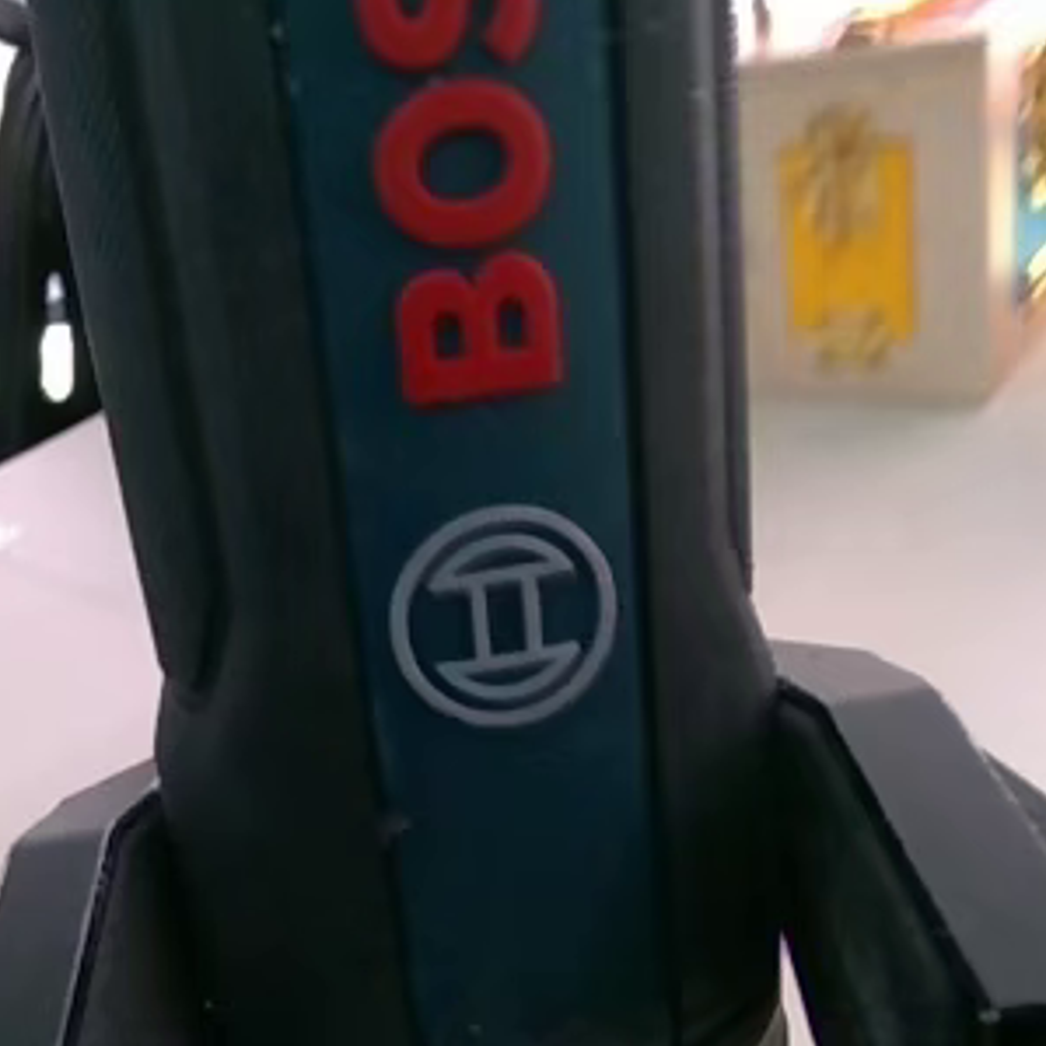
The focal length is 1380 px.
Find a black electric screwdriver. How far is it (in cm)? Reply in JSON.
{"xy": [397, 131], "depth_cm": 6.0}
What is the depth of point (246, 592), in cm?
6.8
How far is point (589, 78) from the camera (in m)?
0.060
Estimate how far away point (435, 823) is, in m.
0.071
